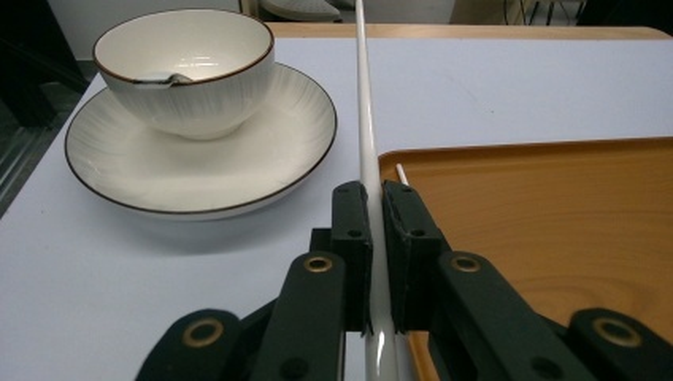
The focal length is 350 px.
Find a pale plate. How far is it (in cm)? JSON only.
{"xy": [176, 178], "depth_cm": 23.4}
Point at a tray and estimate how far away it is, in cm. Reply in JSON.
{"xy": [557, 208], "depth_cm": 24.5}
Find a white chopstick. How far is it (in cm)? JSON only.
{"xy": [381, 351], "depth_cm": 7.6}
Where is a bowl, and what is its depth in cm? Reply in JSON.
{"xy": [183, 59], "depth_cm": 27.1}
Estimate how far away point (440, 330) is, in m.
0.07
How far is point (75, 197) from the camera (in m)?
0.23
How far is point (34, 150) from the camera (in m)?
1.11
